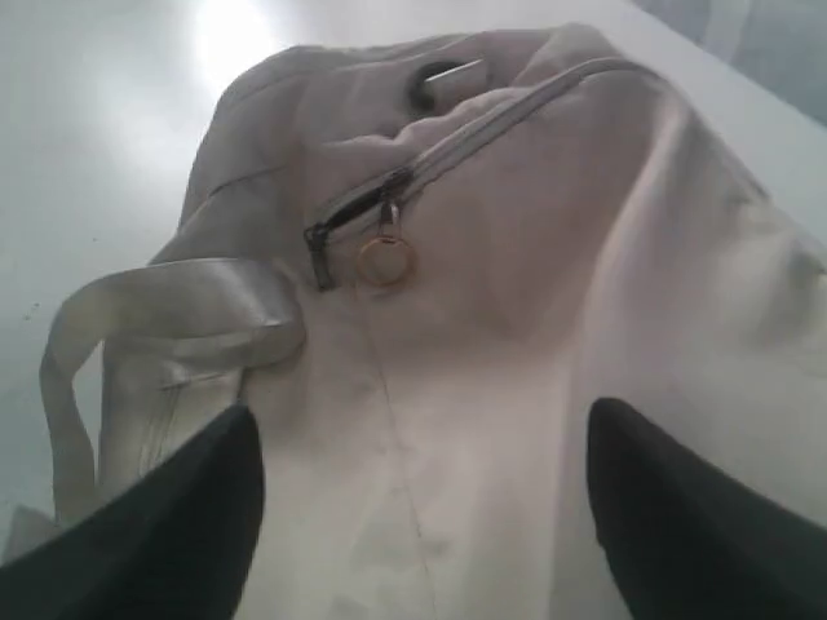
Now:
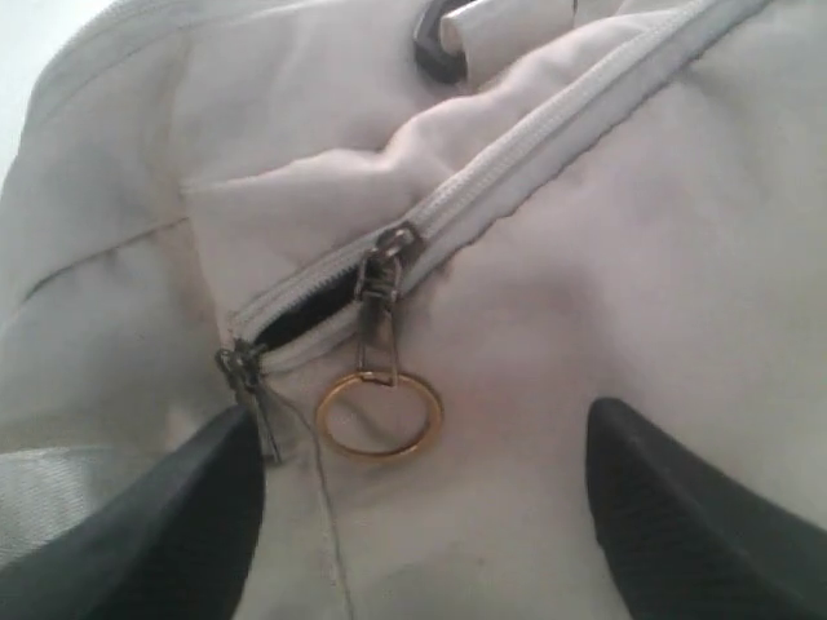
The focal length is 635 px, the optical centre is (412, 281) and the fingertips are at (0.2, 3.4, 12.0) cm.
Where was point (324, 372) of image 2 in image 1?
[360, 240]
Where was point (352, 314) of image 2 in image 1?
[377, 209]
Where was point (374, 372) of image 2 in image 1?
[387, 237]
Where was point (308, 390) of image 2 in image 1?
[350, 250]
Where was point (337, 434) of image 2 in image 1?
[365, 272]
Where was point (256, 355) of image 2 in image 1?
[326, 231]
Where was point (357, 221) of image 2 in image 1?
[382, 166]
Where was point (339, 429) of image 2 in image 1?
[366, 269]
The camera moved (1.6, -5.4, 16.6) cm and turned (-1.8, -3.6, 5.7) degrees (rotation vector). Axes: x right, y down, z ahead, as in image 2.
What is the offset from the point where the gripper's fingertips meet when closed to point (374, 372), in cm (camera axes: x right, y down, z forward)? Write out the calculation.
Match in image 1: (387, 237)
Lens distortion: small
Corrected for the turn = (387, 237) rotated by (1.8, 3.6, -5.7) degrees = (422, 218)
Shift in y = 218 - 372 = -154 px
Pixels from centre = 218 - 281 = -63 px
Depth = (focal length * move down - pixels from centre * move ahead) / shift = (635 * (-5.4) - (-63) * 16.6) / (-154) = (-3429 - (-1045.8)) / (-154) = -2383.2 / (-154) = 15.5 cm
Right of the camera = (x - centre x) * depth / focal length = (374 - 412) * 15.5 / 635 = -0.9 cm
Down from the camera = (y - centre y) * depth / focal length = (372 - 281) * 15.5 / 635 = 2.2 cm
From the fingertips = (right, down, depth) - fingertips = (-0.9, 2.2, 15.5) - (0.2, 3.4, 12.0) = (-1.1, -1.2, 3.5) cm
Between the fingers? no
